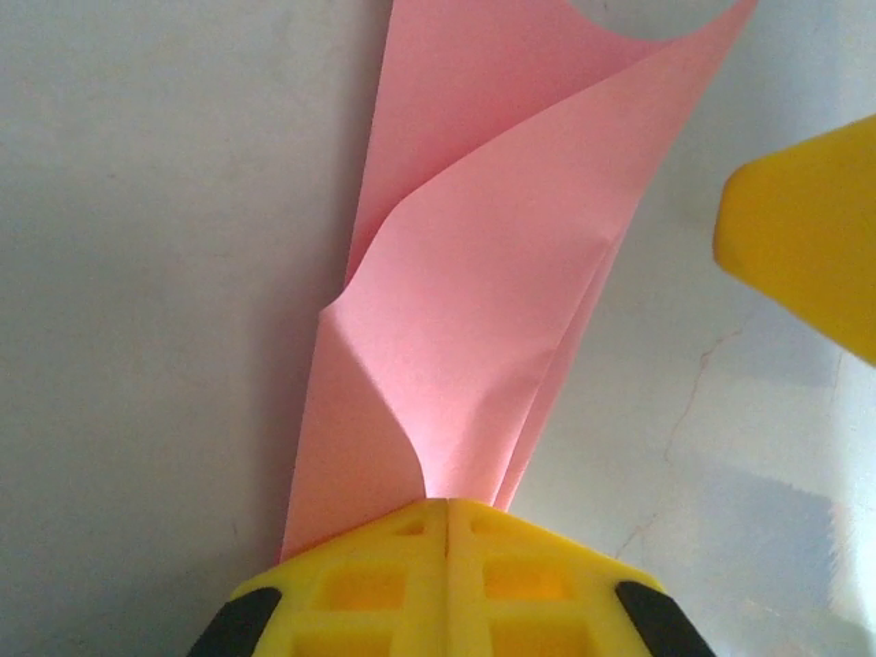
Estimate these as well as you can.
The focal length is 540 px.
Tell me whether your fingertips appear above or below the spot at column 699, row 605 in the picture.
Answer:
above
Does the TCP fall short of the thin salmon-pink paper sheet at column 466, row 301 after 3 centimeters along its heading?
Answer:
nope
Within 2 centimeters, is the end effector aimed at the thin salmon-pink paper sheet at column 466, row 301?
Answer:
nope
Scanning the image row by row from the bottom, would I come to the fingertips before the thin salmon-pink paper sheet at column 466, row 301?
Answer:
yep
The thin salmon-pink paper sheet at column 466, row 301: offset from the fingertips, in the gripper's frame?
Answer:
0.3 centimeters to the right, then 3.5 centimeters up, then 1.8 centimeters forward
